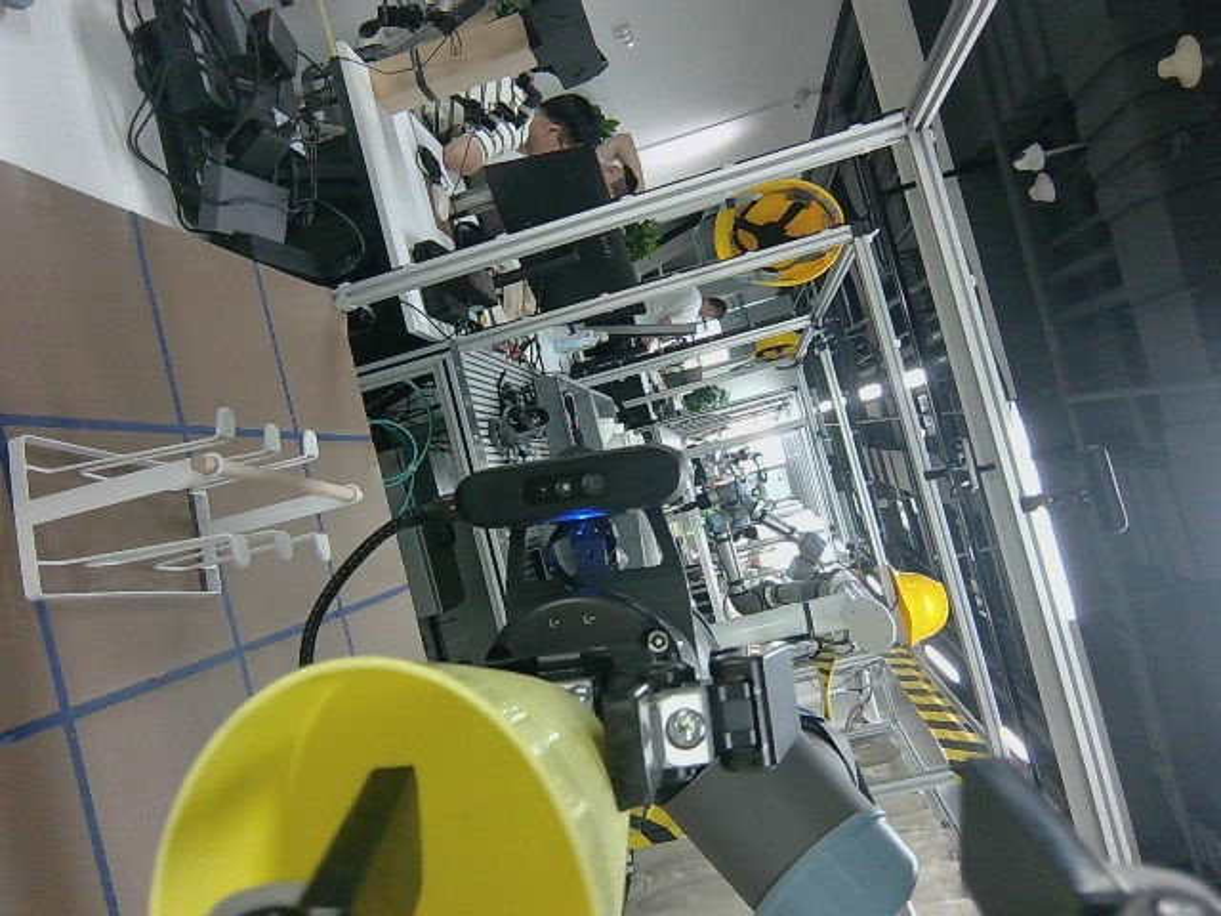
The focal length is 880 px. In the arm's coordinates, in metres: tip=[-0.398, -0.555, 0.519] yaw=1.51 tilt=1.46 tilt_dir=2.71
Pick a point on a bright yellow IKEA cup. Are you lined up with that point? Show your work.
Bright yellow IKEA cup: at (523, 829)
Where the gripper would land if lowered vertically: (596, 797)
Offset right in the image ~ -0.004 m
Offset up in the image ~ -0.007 m
Image right, in the arm's axes = (cos(yaw), sin(yaw)) = (cos(1.51), sin(1.51)) = (0.061, 0.998)
Image up, in the arm's axes = (-sin(yaw), cos(yaw)) = (-0.998, 0.061)
Move = offset right * image right + offset up * image up = -0.004 * (0.061, 0.998) + (-0.007) * (-0.998, 0.061) = (0.007, -0.004) m
Target = tip + move = (-0.398, -0.555) + (0.007, -0.004) = (-0.391, -0.559) m
Length of the move = sqrt(0.007**2 + (-0.004)**2) = 0.008 m
Lined up (within 0.02 m)? 0.008 < 0.02, so yes
